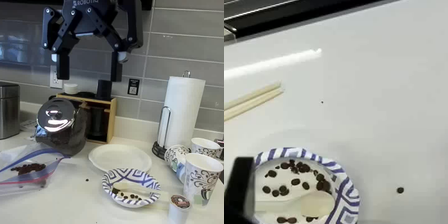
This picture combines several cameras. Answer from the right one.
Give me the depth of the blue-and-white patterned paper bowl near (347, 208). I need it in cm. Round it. About 46 centimeters.
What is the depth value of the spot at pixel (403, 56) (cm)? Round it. The spot at pixel (403, 56) sits about 44 centimeters away.
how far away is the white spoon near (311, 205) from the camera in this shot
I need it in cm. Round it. That's 48 centimeters.
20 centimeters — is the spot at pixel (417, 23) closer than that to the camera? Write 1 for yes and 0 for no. 0
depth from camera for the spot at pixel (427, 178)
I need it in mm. Its depth is about 487 millimeters.
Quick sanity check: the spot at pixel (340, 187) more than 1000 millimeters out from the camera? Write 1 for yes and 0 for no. 0
